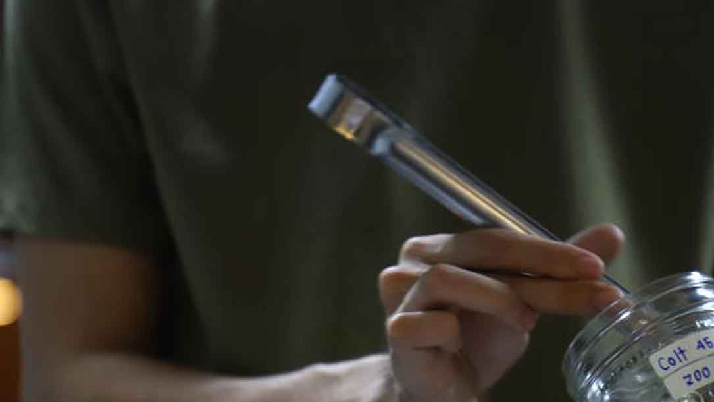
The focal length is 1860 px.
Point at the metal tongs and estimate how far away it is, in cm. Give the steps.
Position in the image: (418, 160)
Edge pixels: (320, 92), (625, 290)
Span in the image = √((625 − 320)² + (290 − 92)²) = 364 px
Physical span ≈ 14.6 cm
Depth = focal length × physical span / span in the image = 1860 × 14.6 / 364 = 74.6 cm
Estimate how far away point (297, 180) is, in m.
0.929
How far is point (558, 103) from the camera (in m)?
0.932
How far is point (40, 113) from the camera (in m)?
0.928
